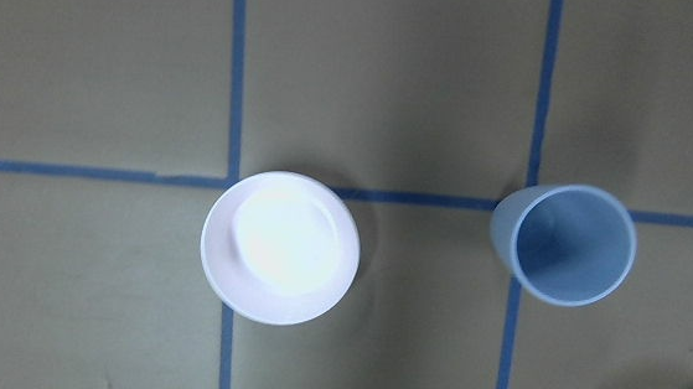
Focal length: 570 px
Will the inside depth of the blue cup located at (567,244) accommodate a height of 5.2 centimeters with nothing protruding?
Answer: Yes.
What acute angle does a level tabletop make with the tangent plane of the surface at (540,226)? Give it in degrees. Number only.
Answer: 2
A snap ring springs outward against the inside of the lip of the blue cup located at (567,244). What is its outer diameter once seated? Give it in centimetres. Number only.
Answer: 7.6
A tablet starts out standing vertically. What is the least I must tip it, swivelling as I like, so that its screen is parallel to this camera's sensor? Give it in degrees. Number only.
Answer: 82
